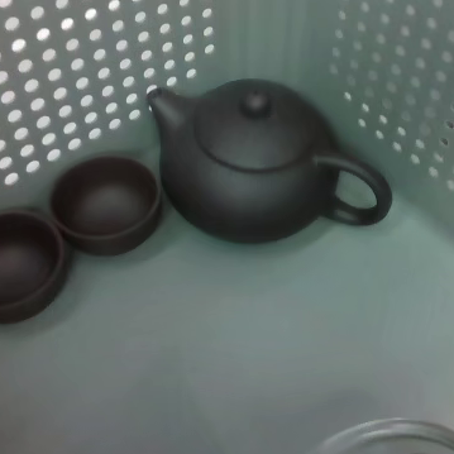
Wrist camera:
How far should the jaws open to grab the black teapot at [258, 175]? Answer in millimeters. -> 82 mm.
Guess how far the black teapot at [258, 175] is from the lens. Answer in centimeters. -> 32.5 cm.
